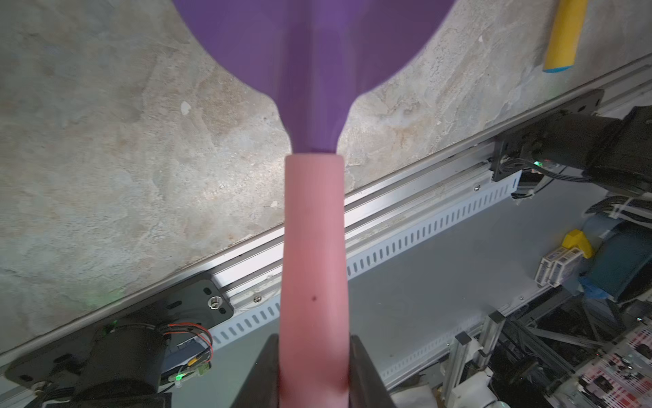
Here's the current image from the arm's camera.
Point (90, 16) appears at a camera distance of 13.8 centimeters.
The camera's distance to point (197, 121) comes out to 18.3 centimeters.
The range from the camera to point (154, 182) is 19.2 centimeters.
Of point (130, 186) and point (455, 225), the shallower in depth is point (130, 186).
